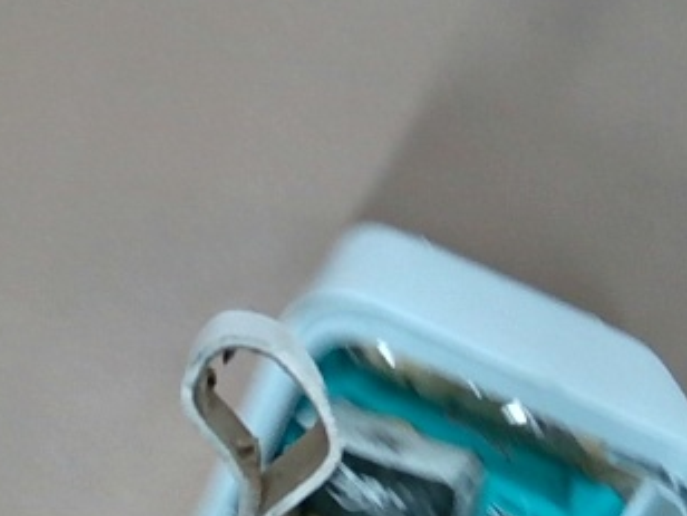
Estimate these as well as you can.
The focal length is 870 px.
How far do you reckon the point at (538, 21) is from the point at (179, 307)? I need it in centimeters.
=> 19 centimeters
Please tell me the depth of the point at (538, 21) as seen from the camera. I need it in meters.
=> 0.33 meters
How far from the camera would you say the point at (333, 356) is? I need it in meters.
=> 0.29 meters
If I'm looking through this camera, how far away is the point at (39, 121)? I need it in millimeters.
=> 361 millimeters
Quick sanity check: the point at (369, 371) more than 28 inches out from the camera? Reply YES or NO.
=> NO
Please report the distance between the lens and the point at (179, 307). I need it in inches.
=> 15 inches
